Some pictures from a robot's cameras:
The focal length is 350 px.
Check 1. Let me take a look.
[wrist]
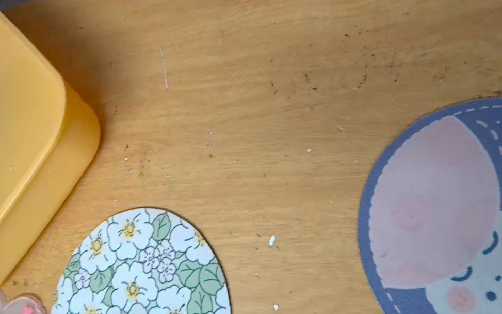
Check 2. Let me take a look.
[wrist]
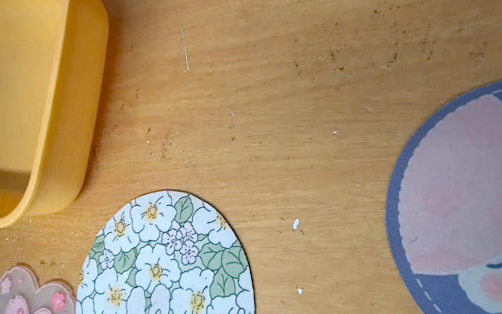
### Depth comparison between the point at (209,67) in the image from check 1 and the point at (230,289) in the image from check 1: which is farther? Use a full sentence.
Out of the point at (209,67) in the image from check 1 and the point at (230,289) in the image from check 1, the one further from the camera is the point at (209,67) in the image from check 1.

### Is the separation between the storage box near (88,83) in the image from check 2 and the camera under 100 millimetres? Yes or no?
no

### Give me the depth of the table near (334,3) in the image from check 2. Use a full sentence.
The table near (334,3) in the image from check 2 is at a depth of 309 millimetres.

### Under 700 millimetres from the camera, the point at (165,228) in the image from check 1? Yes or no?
yes

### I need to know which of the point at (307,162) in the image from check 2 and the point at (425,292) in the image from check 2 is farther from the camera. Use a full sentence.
Between the point at (425,292) in the image from check 2 and the point at (307,162) in the image from check 2, the one that lies farther from the camera is the point at (307,162) in the image from check 2.

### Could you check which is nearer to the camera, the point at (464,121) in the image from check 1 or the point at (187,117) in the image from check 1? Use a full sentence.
Of the point at (464,121) in the image from check 1 and the point at (187,117) in the image from check 1, the camera is closer to the point at (464,121) in the image from check 1.

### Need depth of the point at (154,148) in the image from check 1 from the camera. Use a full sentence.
The estimated depth of the point at (154,148) in the image from check 1 from the camera is 330 millimetres.

